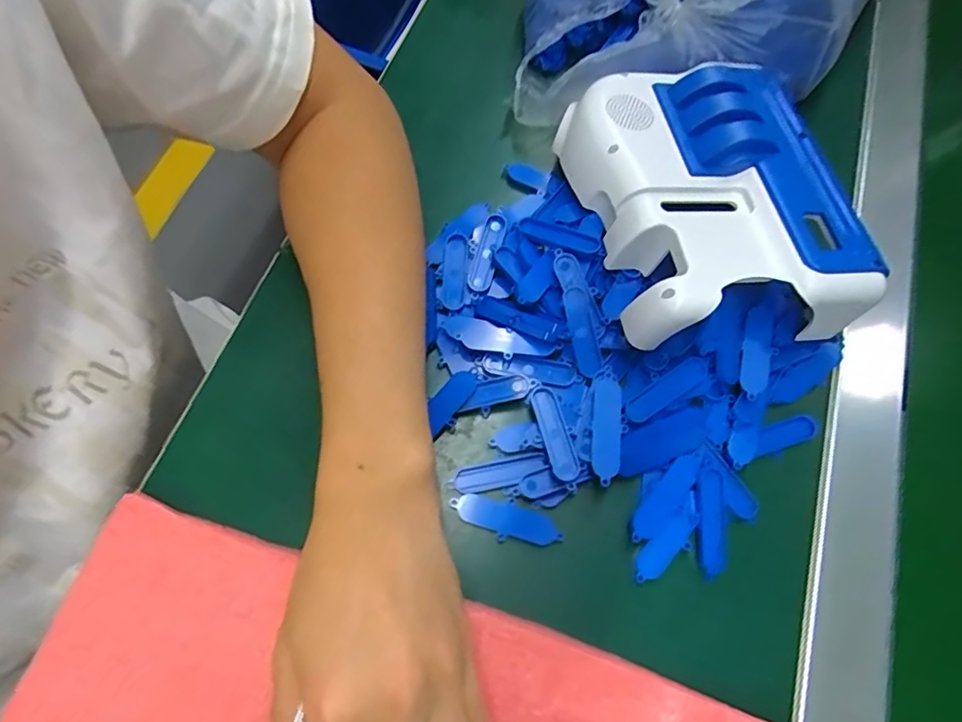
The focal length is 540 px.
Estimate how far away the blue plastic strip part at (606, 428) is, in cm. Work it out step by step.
Edges: (607, 370), (605, 486)
Physical size ≈ 6.2 cm
Size in pixels = √((607 − 605)² + (486 − 370)²) = 116 px
Depth = focal length × physical size / size in pixels = 540 × 6.2 / 116 = 28.9 cm
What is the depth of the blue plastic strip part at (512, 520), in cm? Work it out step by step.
Edges: (451, 499), (560, 540)
Physical size ≈ 6.0 cm
Size in pixels = √((560 − 451)² + (540 − 499)²) = 116 px
Depth = focal length × physical size / size in pixels = 540 × 6.0 / 116 = 27.9 cm
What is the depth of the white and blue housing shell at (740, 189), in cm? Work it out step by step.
Edges: (565, 113), (880, 297)
Physical size ≈ 20.7 cm
Size in pixels = √((880 − 565)² + (297 − 113)²) = 365 px
Depth = focal length × physical size / size in pixels = 540 × 20.7 / 365 = 30.6 cm
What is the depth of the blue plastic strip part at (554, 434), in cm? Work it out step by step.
Edges: (540, 387), (570, 482)
Physical size ≈ 5.4 cm
Size in pixels = √((570 − 540)² + (482 − 387)²) = 100 px
Depth = focal length × physical size / size in pixels = 540 × 5.4 / 100 = 29.2 cm
